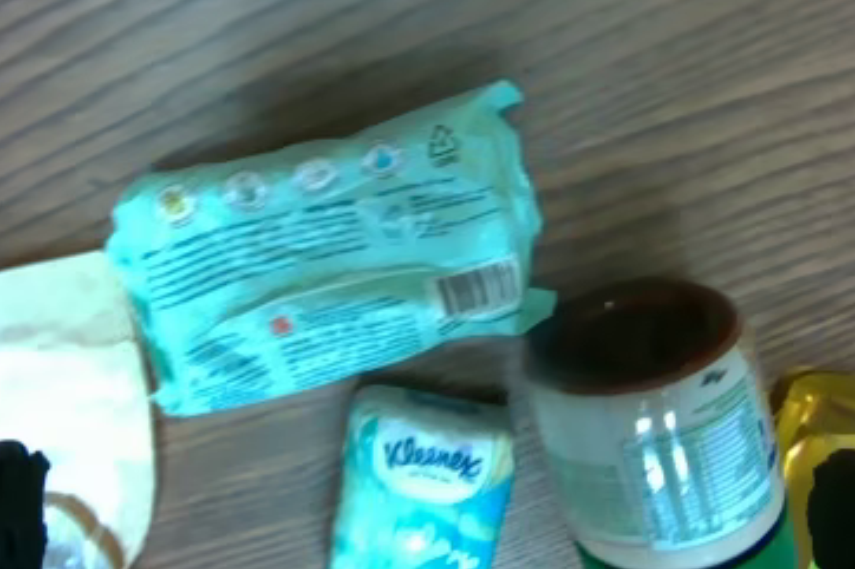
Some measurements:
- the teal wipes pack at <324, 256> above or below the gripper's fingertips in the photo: Above.
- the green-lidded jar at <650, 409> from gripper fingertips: 11.3 centimeters.
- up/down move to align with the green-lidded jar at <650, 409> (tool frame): Down by 5.6 centimeters.
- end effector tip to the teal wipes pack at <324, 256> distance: 13.1 centimeters.
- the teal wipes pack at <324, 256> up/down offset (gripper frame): Down by 3.3 centimeters.
